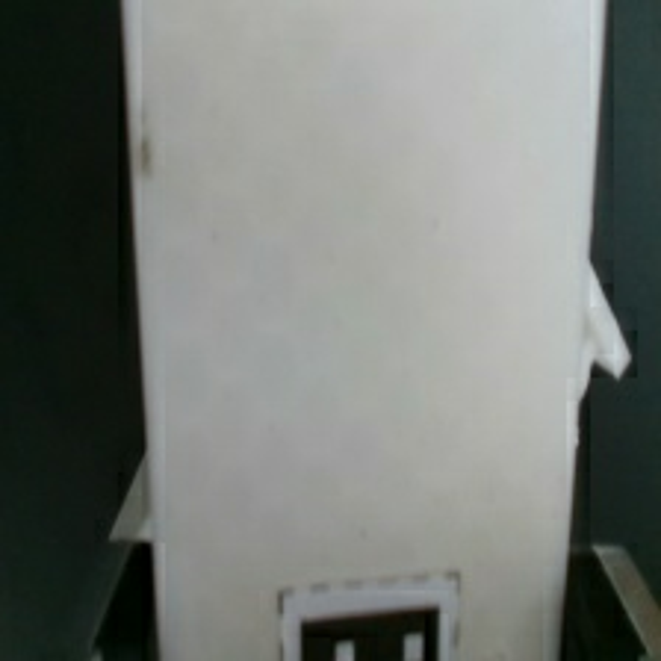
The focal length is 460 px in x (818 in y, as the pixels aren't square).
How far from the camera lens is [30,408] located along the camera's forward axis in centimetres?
22.6

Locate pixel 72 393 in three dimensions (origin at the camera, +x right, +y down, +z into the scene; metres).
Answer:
(-0.127, 0.019, 0.226)

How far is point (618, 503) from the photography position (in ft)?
0.827

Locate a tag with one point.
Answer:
[370,627]

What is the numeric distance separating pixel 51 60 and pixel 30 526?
0.127 m

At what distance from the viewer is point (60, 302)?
221 mm

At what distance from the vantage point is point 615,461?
0.249m

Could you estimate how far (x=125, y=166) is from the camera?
216 mm

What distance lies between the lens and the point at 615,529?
0.833 ft

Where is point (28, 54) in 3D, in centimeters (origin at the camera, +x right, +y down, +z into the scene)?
(-13.7, -6.8, 20.9)

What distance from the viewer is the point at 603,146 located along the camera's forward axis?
0.226 metres

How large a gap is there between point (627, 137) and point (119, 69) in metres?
0.239

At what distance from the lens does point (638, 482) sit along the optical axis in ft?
0.824

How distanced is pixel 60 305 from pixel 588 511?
0.275 m

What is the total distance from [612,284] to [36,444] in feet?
0.945
